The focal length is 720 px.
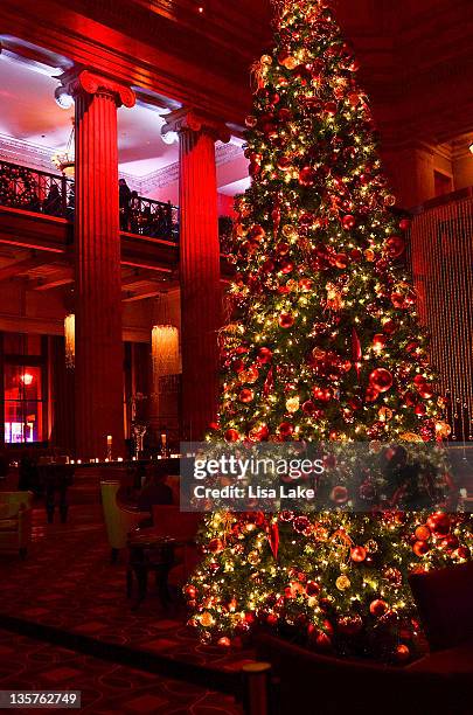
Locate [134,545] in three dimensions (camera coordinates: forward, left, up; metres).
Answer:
(5.19, 0.73, -1.35)

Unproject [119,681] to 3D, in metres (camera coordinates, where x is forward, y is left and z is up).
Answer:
(3.62, 0.59, -1.63)

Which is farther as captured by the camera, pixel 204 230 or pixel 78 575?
pixel 204 230

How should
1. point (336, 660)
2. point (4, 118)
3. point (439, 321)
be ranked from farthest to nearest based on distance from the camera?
point (4, 118) > point (439, 321) > point (336, 660)

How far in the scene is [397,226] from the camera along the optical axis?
4.30 m

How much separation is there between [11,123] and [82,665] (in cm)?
1378

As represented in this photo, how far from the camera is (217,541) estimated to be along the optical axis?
412 centimetres

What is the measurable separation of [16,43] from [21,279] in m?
6.66

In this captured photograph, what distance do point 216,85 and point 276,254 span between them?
986cm

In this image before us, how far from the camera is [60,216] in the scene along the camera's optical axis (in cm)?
1302

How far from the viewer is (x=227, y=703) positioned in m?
3.30

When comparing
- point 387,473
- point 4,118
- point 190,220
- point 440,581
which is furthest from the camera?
point 4,118

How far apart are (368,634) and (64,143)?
14933 millimetres

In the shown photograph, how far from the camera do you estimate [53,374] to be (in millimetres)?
16688

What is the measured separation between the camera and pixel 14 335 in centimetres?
1616

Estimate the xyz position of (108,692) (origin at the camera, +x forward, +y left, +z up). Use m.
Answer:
(3.46, 0.62, -1.61)

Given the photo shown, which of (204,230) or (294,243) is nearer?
(294,243)

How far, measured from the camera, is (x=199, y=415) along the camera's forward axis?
12344 mm

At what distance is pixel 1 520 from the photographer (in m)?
7.46

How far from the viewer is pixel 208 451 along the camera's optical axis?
432 cm

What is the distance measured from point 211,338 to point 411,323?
8.49 m

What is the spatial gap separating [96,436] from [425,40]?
10277 millimetres

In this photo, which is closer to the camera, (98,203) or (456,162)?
(98,203)
